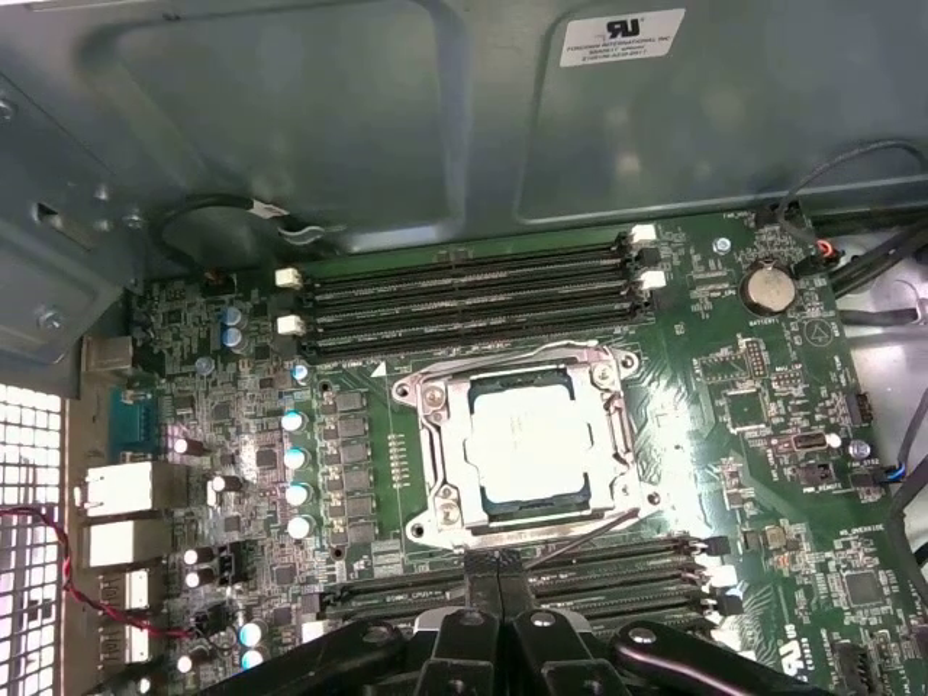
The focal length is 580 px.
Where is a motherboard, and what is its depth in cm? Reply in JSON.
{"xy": [369, 416], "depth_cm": 23.6}
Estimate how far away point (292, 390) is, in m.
0.238
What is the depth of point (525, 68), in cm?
15.6
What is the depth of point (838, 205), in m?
0.266
